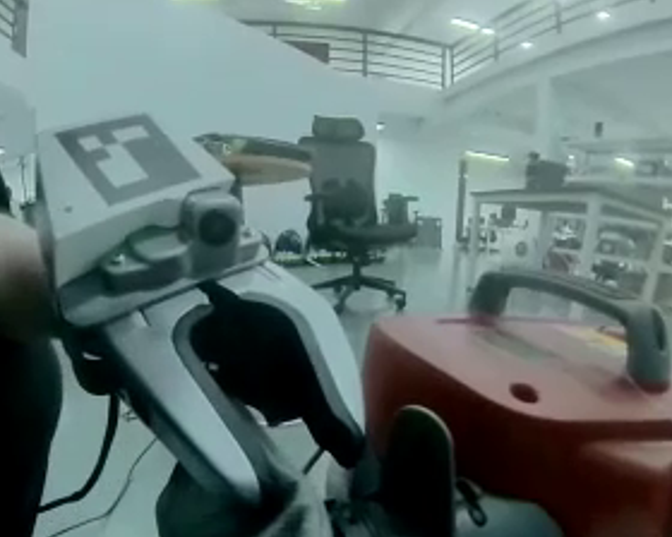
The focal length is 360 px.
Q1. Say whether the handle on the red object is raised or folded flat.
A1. The handle is raised above the top of the red object.

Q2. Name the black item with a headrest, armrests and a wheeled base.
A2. An office chair

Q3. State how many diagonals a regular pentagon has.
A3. A regular pentagon has five diagonals.

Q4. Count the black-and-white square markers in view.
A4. One

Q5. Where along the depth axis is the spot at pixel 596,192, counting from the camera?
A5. Roughly 1.79 meters.

